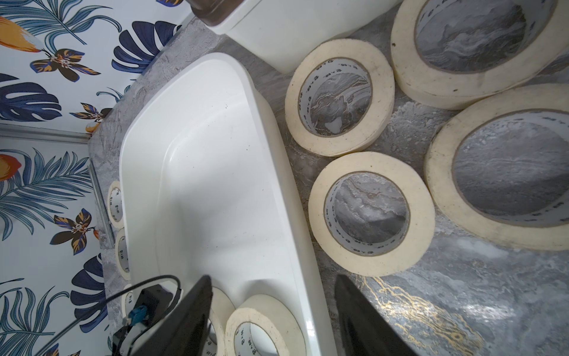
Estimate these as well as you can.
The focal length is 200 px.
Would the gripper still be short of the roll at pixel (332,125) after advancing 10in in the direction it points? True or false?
False.
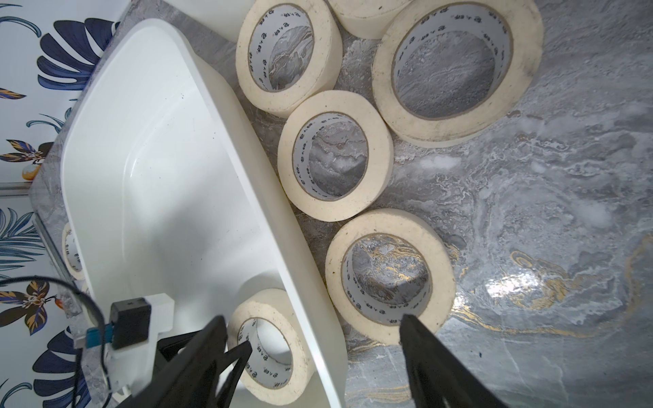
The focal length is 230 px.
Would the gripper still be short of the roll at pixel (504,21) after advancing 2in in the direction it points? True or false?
True.
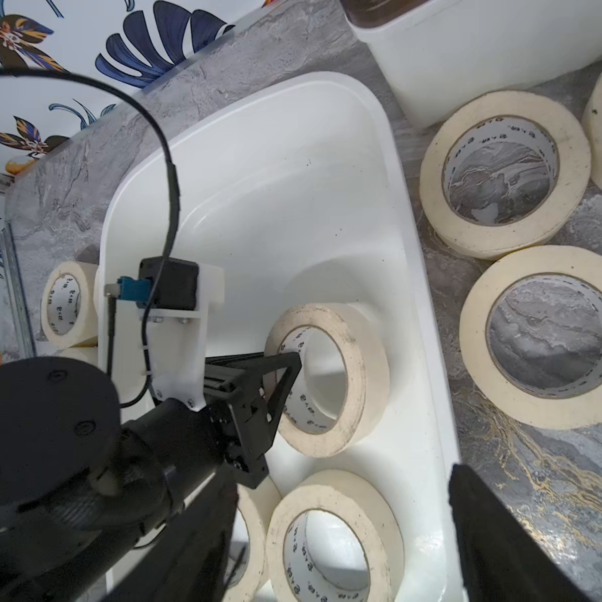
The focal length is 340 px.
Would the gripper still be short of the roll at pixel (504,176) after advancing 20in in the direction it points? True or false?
False.
